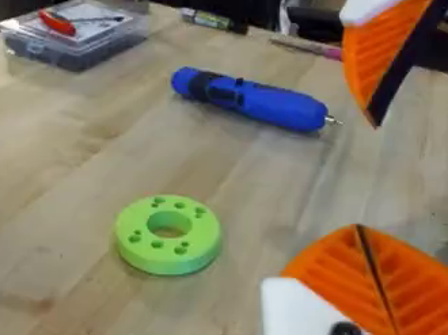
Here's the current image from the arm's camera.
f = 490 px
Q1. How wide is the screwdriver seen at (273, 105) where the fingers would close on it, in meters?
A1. 0.041 m

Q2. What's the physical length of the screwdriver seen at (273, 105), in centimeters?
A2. 22.2 cm

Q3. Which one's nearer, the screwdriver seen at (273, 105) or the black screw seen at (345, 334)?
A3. The black screw

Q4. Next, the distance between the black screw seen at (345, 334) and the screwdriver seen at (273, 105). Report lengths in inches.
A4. 20.4 in

